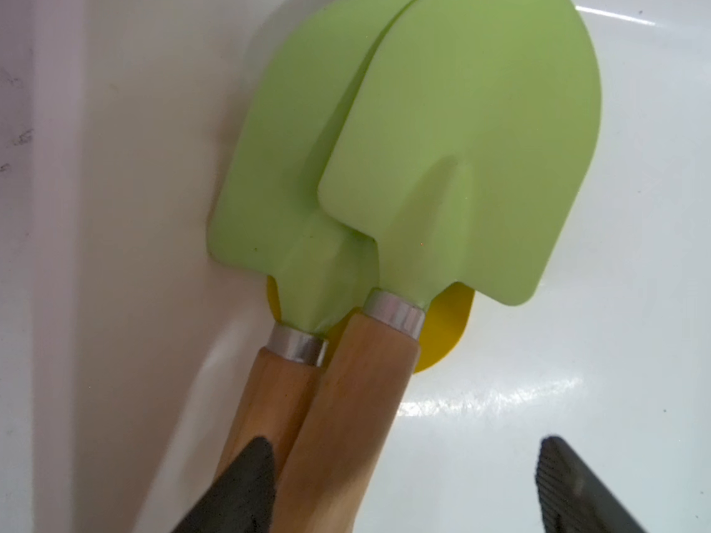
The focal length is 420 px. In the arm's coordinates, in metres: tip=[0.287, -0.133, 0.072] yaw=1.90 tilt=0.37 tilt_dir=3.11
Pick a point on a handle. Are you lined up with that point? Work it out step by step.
Handle: at (354, 406)
Spot straight below the gripper: (395, 415)
Error right in the picture ≈ -0.011 m
Error up in the picture ≈ 0.004 m
Picture right, in the arm's axes = (cos(yaw), sin(yaw)) = (cos(1.90), sin(1.90)) = (-0.323, 0.946)
Picture up, in the arm's axes = (-sin(yaw), cos(yaw)) = (-0.946, -0.323)
Move = error right · picture right + error up · picture up = -0.011 · (-0.323, 0.946) + 0.004 · (-0.946, -0.323) = (0.000, -0.012) m
New position = tip + move = (0.287, -0.133) + (0.000, -0.012) = (0.287, -0.145) m
Distance to move = √(0.000² + (-0.012)²) = 0.012 m
Lined up (within 0.02 m)? 0.012 < 0.02, so yes
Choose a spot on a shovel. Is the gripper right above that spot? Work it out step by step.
Shovel: at (462, 151)
Spot straight below the gripper: (395, 415)
Error right in the picture ≈ 0.022 m
Error up in the picture ≈ 0.068 m
Picture right, in the arm's axes = (cos(yaw), sin(yaw)) = (cos(1.90), sin(1.90)) = (-0.323, 0.946)
Picture up, in the arm's axes = (-sin(yaw), cos(yaw)) = (-0.946, -0.323)
Move = error right · picture right + error up · picture up = 0.022 · (-0.323, 0.946) + 0.068 · (-0.946, -0.323) = (-0.071, -0.001) m
New position = tip + move = (0.287, -0.133) + (-0.071, -0.001) = (0.216, -0.134) m
Distance to move = √((-0.071)² + (-0.001)²) = 0.071 m
Lined up (within 0.02 m)? 0.071 ≥ 0.02, so no
